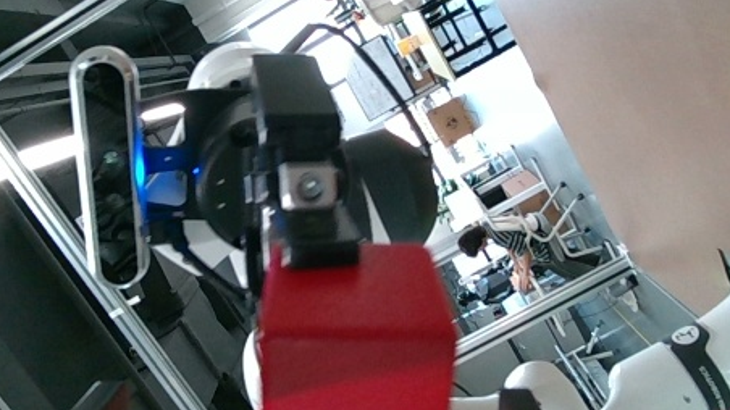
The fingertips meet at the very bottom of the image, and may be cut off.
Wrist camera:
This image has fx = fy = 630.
> to point at the red block at (357,367) how must the gripper move in left right and up down
Centering the claw on the red block at (357,367) means moving it 1.0 cm to the right and 1.8 cm up.
